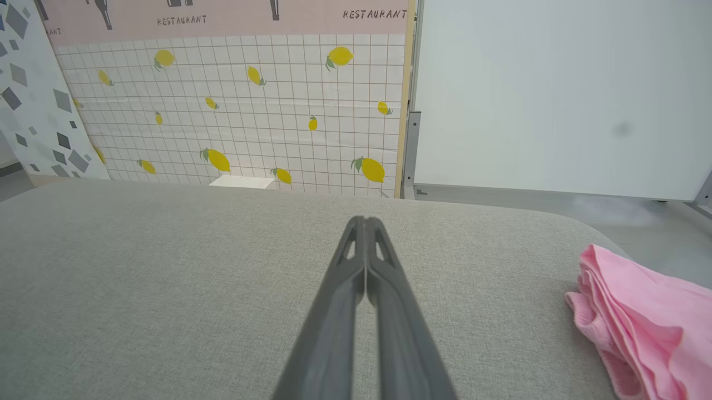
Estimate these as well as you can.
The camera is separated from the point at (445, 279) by 29 cm.
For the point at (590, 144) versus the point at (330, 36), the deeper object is the point at (590, 144).
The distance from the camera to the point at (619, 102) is 84 cm.
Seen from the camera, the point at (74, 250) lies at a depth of 33 cm.
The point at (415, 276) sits 29 cm from the camera.
